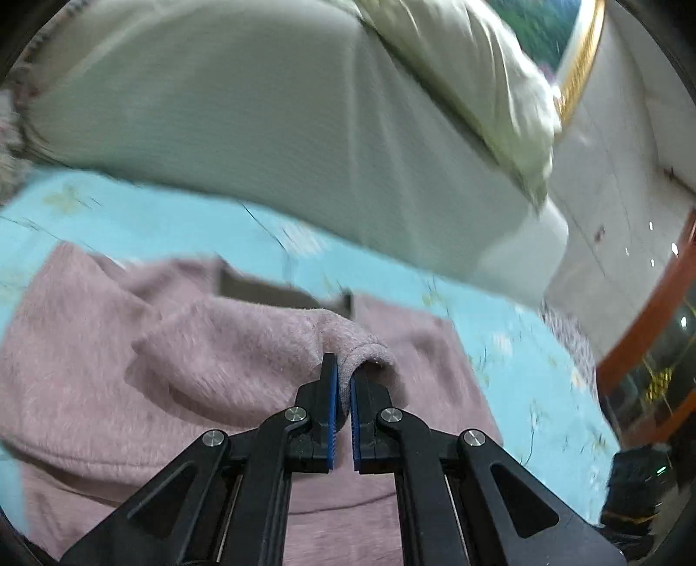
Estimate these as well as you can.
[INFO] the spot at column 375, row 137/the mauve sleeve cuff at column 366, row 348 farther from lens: The spot at column 375, row 137
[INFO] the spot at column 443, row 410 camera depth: 28.3 cm
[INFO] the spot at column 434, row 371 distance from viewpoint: 32.4 cm
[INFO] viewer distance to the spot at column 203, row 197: 34.4 cm
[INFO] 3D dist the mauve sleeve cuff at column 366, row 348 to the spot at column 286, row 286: 21.3 cm
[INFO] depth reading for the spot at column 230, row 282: 28.1 cm
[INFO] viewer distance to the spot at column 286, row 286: 31.5 cm
